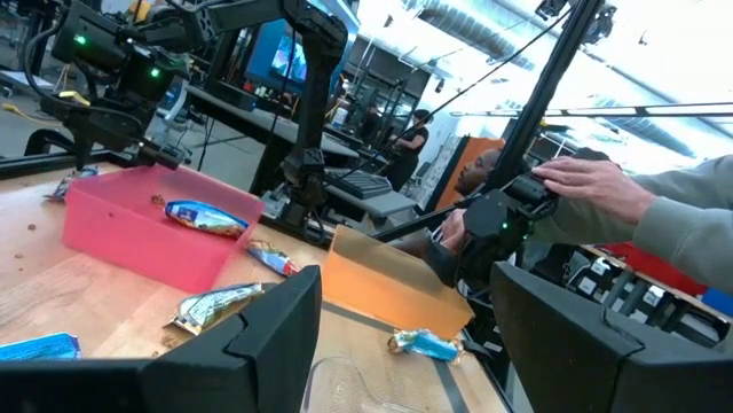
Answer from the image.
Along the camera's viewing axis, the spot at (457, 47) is 4556 millimetres out.
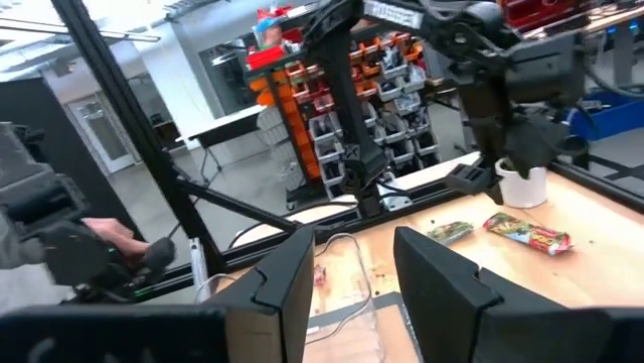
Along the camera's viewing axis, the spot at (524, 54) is 349 millimetres out.
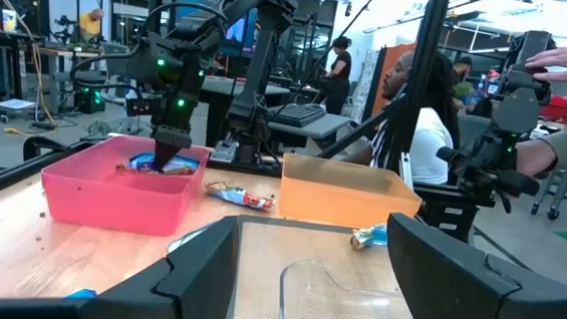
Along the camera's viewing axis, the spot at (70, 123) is 3725 millimetres out.
